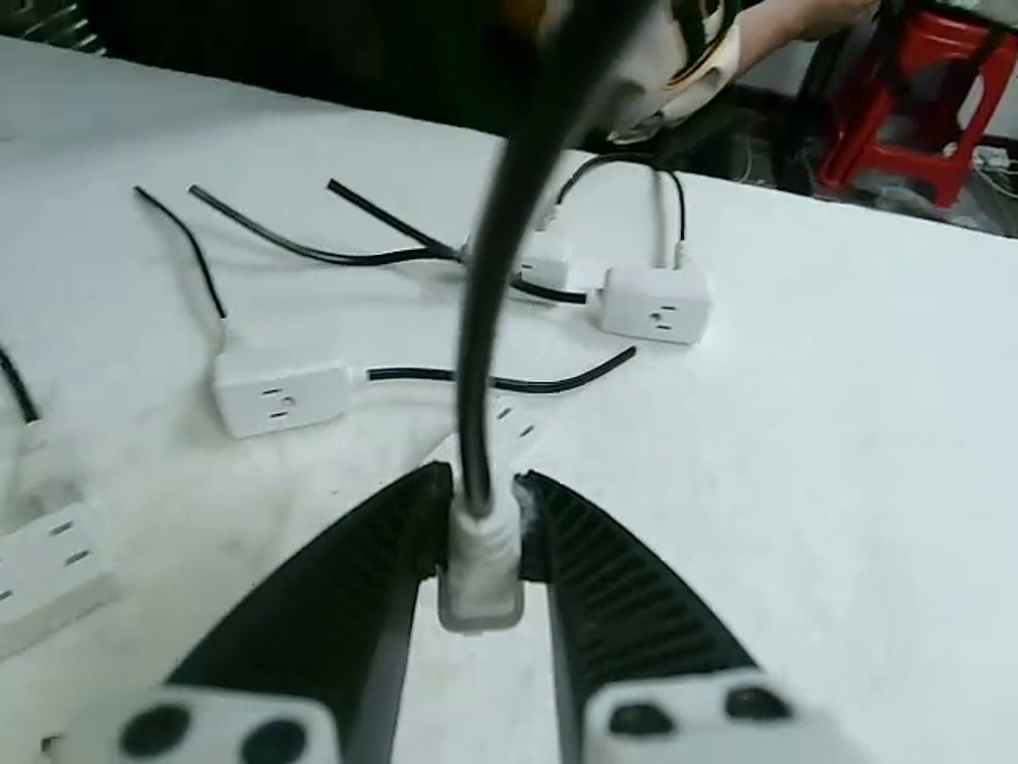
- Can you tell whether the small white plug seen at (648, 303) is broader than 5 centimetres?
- No
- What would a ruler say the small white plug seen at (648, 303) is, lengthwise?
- Approximately 4.9 centimetres
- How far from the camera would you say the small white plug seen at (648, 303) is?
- Approximately 32.8 centimetres
